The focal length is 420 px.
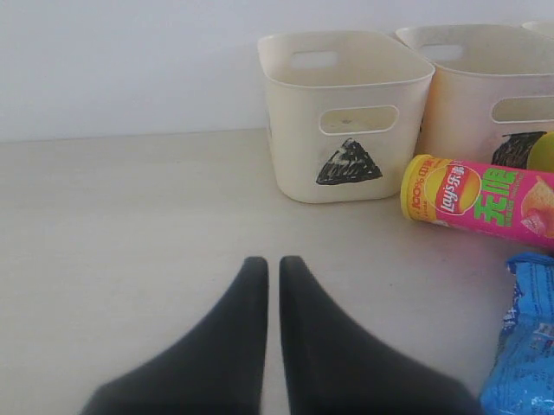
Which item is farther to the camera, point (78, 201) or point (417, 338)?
point (78, 201)

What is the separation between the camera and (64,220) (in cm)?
48.1

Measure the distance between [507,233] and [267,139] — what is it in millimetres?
388

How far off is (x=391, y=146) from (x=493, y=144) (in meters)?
0.108

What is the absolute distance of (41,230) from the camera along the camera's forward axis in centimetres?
46.6

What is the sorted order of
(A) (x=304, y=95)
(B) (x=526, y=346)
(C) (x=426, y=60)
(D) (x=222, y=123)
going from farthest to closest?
(D) (x=222, y=123) → (C) (x=426, y=60) → (A) (x=304, y=95) → (B) (x=526, y=346)

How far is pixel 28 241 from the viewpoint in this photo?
450 millimetres

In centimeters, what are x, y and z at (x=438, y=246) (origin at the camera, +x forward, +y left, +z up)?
(42.3, -16.1, -5.8)

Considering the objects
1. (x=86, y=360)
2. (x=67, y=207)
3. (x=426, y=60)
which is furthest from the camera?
(x=67, y=207)

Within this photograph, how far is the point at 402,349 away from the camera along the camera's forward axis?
32.2 centimetres

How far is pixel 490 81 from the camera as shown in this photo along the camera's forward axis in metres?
0.410

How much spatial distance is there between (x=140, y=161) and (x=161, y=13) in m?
0.205

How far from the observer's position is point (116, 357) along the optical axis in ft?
1.060

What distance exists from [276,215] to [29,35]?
0.431 meters

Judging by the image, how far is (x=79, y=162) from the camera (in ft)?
1.977

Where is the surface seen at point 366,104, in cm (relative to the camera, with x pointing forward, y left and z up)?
(41.4, -8.8, 8.2)

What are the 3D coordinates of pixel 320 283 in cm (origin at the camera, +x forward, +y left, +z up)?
(38.3, -4.1, -8.5)

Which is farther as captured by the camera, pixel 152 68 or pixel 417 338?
pixel 152 68

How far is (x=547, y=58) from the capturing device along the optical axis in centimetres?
52.2

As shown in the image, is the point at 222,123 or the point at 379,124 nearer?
the point at 379,124

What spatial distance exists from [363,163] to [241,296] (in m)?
0.386

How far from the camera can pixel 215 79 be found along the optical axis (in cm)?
64.6

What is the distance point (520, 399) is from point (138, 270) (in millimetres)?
316
